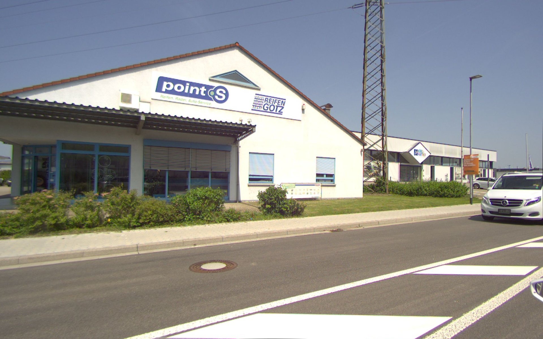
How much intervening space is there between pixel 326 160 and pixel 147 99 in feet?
38.6

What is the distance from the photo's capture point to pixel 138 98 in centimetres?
1341

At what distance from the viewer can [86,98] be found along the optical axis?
40.3ft

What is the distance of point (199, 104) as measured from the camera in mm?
14875

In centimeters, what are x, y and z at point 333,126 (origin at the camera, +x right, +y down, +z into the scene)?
(420, -308, 1967)

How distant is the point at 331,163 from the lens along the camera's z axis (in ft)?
64.5

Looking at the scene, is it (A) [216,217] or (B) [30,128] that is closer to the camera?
(A) [216,217]

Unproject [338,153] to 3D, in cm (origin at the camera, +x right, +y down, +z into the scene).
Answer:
(459, -126, 1987)

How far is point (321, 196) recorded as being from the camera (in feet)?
62.5

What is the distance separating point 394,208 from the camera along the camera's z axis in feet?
44.0

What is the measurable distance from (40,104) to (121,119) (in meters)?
2.74

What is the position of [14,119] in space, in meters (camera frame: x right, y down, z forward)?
(-10.31, -2.00, 11.08)

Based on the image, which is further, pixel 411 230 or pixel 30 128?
pixel 30 128

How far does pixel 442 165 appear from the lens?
49295 mm

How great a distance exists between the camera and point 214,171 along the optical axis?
18411 millimetres

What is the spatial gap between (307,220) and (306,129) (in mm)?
9933

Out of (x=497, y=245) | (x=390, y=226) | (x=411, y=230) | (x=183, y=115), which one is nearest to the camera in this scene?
(x=497, y=245)

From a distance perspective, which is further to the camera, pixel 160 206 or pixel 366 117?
pixel 366 117

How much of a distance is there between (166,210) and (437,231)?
8.15 metres

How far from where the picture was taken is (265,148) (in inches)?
665

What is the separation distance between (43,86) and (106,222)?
7.64 meters

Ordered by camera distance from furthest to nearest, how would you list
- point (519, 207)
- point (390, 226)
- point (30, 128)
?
point (30, 128) > point (519, 207) > point (390, 226)

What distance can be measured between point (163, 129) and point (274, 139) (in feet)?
21.2
